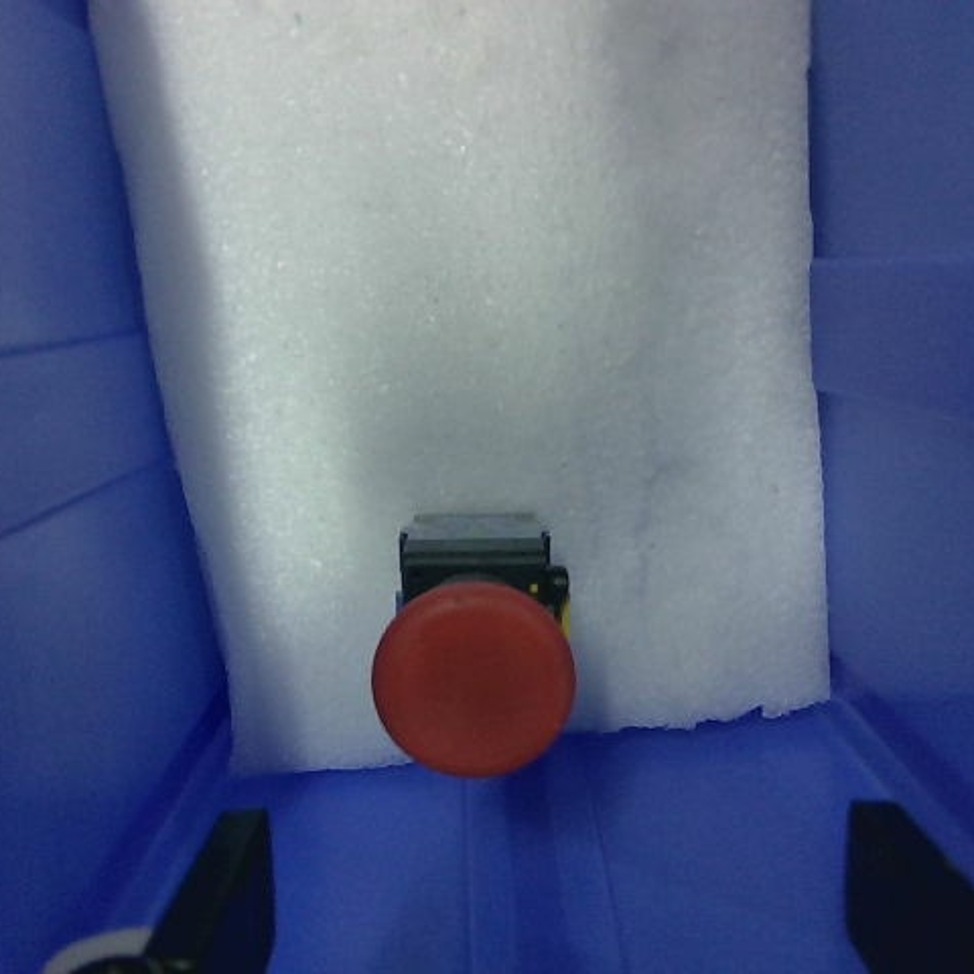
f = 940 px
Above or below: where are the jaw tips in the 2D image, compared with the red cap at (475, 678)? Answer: The jaw tips appear below the red cap at (475, 678) in the 2D image.
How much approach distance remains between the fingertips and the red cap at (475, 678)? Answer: Roughly 0.6in ahead of the tips.
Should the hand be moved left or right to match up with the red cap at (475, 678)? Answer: That's left.
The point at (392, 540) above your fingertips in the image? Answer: Yes.
